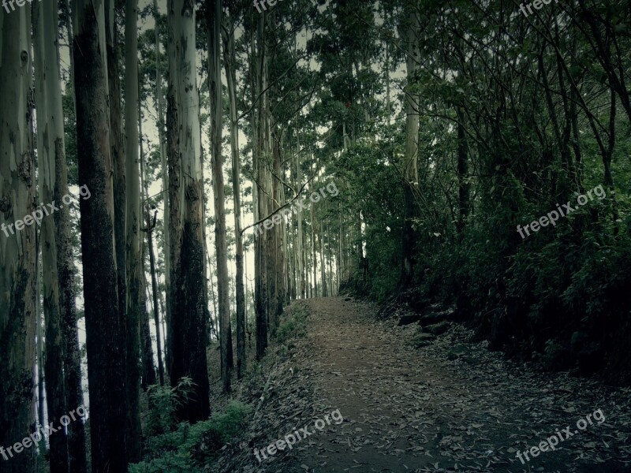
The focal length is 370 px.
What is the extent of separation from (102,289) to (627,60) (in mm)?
8984

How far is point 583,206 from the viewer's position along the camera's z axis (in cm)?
540

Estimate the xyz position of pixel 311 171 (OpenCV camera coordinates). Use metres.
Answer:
(-0.33, -5.00, 28.64)

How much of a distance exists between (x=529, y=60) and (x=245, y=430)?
7.76 meters

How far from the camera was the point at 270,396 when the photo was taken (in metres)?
7.50

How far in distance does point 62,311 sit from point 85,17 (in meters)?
4.37

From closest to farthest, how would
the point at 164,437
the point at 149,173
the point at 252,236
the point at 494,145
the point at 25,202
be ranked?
the point at 25,202, the point at 164,437, the point at 494,145, the point at 149,173, the point at 252,236

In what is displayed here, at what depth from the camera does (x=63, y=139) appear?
6.95 m

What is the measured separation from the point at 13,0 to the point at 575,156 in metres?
7.64

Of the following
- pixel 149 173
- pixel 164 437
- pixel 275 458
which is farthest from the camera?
pixel 149 173

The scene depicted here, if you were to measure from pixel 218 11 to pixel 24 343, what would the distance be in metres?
9.45

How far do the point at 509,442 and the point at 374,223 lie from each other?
1313 cm

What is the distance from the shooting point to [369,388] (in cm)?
601

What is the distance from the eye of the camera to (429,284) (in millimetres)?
11422

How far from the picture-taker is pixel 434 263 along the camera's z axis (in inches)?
435

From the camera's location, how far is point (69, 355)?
6281 mm

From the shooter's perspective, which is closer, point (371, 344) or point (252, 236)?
point (371, 344)

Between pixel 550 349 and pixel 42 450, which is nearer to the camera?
pixel 550 349

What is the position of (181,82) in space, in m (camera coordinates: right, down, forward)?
(-2.39, -2.74, 6.61)

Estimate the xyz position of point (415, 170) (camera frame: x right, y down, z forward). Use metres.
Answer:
(3.47, -2.29, 12.96)

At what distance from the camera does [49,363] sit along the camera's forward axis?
7695 mm

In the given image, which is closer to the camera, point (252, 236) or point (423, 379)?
point (423, 379)

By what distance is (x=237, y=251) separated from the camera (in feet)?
37.9
